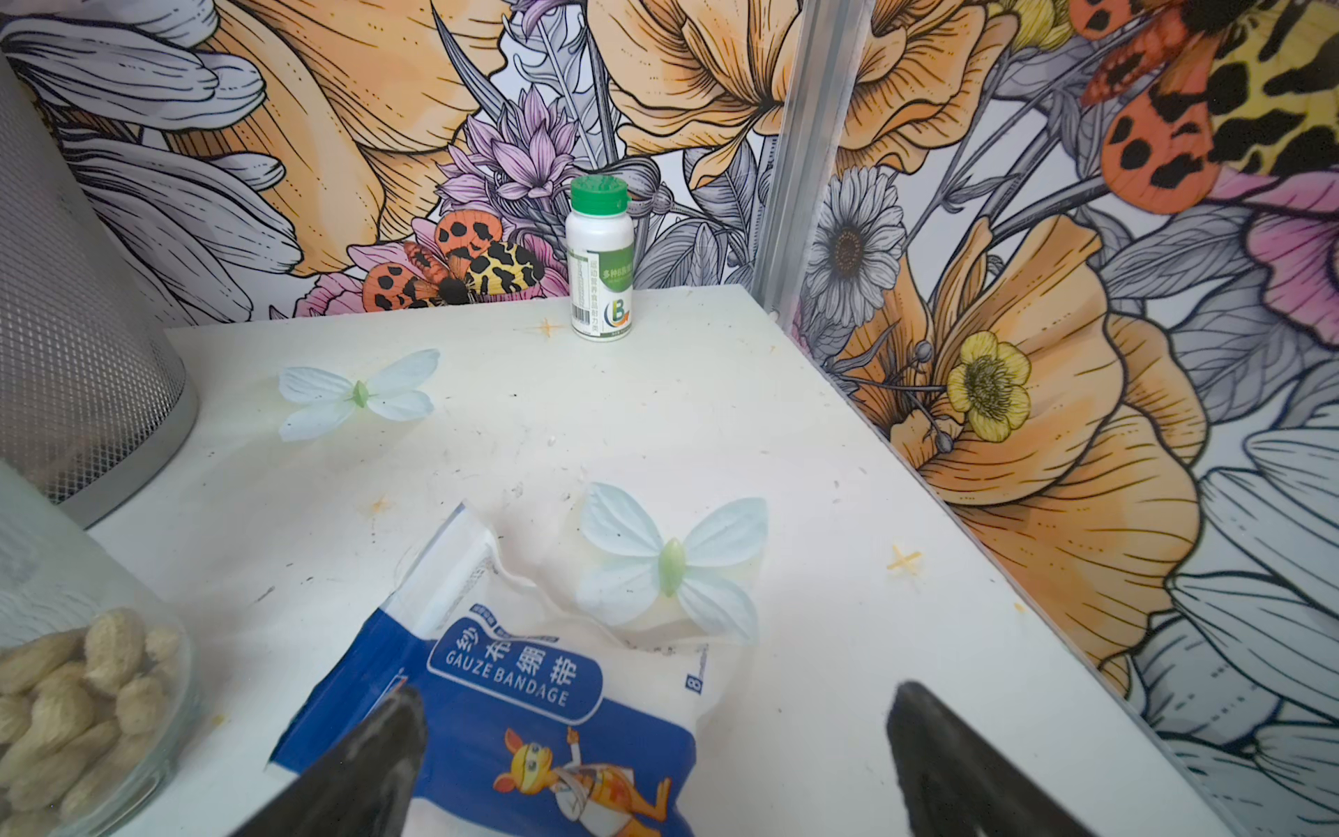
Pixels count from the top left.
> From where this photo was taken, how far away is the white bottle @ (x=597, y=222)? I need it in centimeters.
It's 33.0 centimeters away.
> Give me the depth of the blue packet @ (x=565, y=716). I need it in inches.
Somewhere near 5.8 inches.
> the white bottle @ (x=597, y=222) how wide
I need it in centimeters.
The white bottle @ (x=597, y=222): about 4.8 centimeters.
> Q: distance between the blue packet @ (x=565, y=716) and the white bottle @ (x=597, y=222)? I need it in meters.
Around 0.289 meters.
